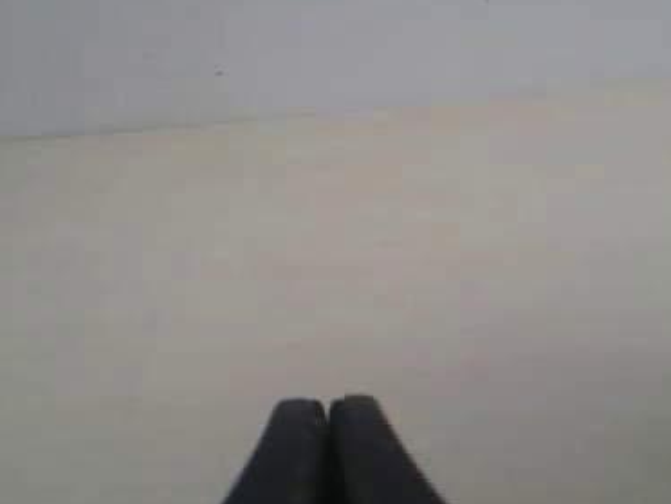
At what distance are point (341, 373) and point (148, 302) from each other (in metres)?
0.134

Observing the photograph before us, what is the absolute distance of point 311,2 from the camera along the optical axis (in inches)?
26.27

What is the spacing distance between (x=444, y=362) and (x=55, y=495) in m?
0.188

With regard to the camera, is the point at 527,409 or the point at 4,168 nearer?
the point at 527,409

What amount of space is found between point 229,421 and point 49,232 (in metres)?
0.246

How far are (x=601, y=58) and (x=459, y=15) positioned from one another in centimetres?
11.7

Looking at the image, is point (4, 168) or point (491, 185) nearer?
point (491, 185)

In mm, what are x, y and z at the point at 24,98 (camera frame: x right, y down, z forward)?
(-253, -125, 716)

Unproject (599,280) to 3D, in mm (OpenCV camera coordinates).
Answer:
(141, 15, 481)

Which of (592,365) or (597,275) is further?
(597,275)

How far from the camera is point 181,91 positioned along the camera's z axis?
711 millimetres

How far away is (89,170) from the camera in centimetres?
66.6

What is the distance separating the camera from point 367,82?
703 mm

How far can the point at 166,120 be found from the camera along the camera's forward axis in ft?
2.378

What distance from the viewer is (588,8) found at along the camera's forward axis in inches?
26.14

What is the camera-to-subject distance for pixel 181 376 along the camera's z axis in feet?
1.466

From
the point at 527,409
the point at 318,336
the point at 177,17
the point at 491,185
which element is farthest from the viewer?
the point at 177,17

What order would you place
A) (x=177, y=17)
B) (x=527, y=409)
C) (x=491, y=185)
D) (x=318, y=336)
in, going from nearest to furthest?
(x=527, y=409) < (x=318, y=336) < (x=491, y=185) < (x=177, y=17)

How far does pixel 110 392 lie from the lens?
441mm

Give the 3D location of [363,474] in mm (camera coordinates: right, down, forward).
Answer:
(3, 23, 95)

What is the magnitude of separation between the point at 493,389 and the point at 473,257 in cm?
11.6

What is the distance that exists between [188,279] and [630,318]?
0.246m

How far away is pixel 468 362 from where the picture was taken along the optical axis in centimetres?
43.4
